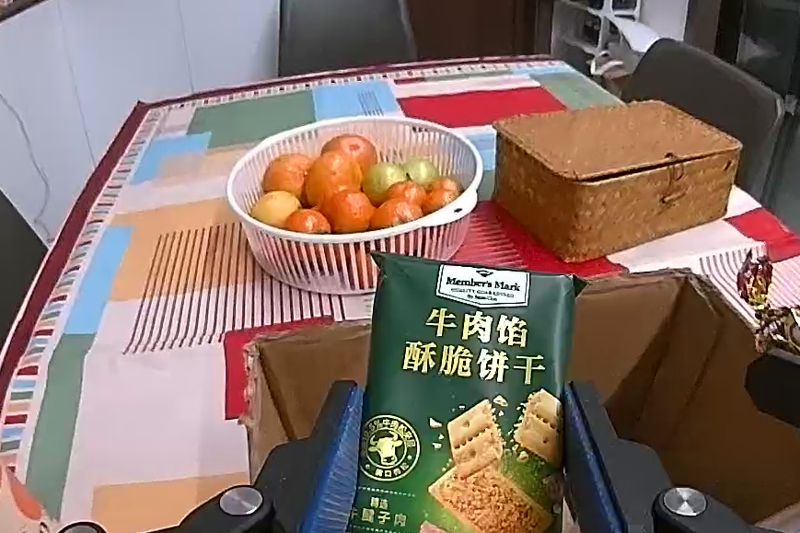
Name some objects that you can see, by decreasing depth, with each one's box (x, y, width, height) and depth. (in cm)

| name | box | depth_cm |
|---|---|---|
| black chair | [625, 39, 158, 155] | 81.2 |
| orange fruit | [321, 133, 57, 41] | 63.1 |
| orange fruit | [261, 153, 53, 48] | 58.7 |
| orange fruit | [423, 177, 38, 37] | 57.2 |
| green fruit | [362, 162, 47, 44] | 56.4 |
| orange fruit | [303, 151, 59, 57] | 56.2 |
| brown wicker box | [493, 100, 248, 161] | 50.4 |
| orange fruit | [369, 197, 54, 32] | 49.4 |
| orange fruit | [321, 190, 53, 44] | 48.9 |
| orange fruit | [283, 209, 48, 25] | 48.1 |
| white plastic fruit basket | [226, 116, 256, 179] | 47.9 |

